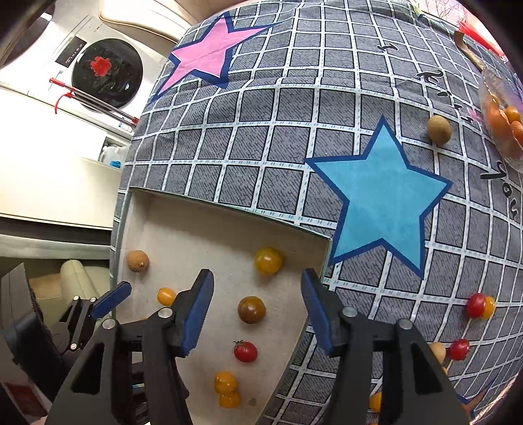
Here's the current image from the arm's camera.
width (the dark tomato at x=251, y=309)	22 mm
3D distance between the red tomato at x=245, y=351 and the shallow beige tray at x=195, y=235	114 mm
